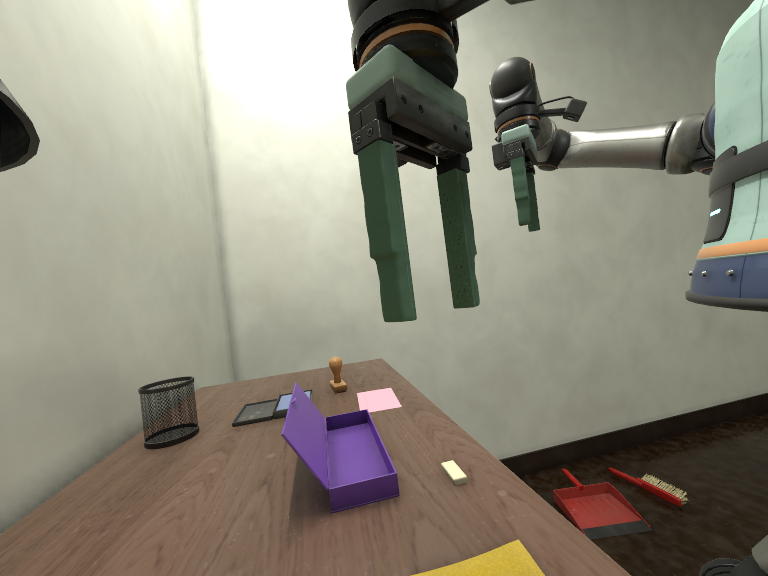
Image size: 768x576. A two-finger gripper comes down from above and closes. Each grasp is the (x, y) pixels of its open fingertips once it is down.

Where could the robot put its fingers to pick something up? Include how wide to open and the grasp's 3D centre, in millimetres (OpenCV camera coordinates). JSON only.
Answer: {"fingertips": [[437, 479], [469, 471]], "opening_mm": 38, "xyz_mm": [77, 206, 348]}

